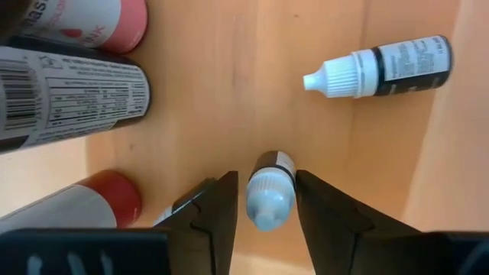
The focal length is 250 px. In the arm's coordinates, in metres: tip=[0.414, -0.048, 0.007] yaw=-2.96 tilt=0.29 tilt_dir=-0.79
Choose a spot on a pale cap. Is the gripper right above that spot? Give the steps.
Pale cap: pixel (269, 197)
Going straight down, the gripper lands at: (269, 182)
Error right in the picture ≈ 0.002 m
Error up in the picture ≈ 0.004 m
Picture right, in the arm's axes = (cos(yaw), sin(yaw)) = (cos(-2.96), sin(-2.96)) = (-0.984, -0.181)
Picture up, in the arm's axes = (-sin(yaw), cos(yaw)) = (0.181, -0.984)
Move = error right × picture right + error up × picture up = 0.002 × (-0.984, -0.181) + 0.004 × (0.181, -0.984) = (-0.001, -0.004) m
Goal = tip + move = (0.414, -0.048) + (-0.001, -0.004) = (0.413, -0.052) m
Distance to move = √((-0.001)² + (-0.004)²) = 0.004 m
Lined up (within 0.02 m)? 0.004 < 0.02, so yes
